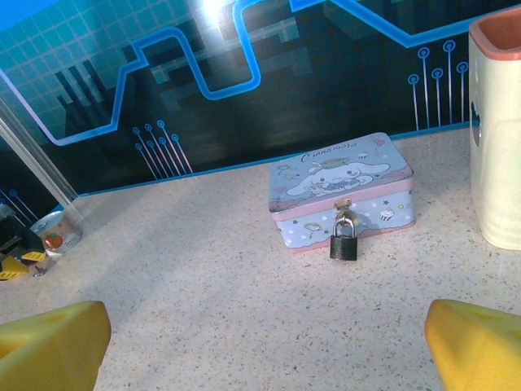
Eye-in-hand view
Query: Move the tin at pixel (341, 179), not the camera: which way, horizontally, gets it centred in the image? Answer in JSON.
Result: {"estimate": "left"}
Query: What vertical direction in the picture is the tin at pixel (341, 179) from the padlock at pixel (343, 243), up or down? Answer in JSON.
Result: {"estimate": "up"}
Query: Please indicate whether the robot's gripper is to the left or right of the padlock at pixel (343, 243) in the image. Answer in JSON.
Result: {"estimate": "left"}
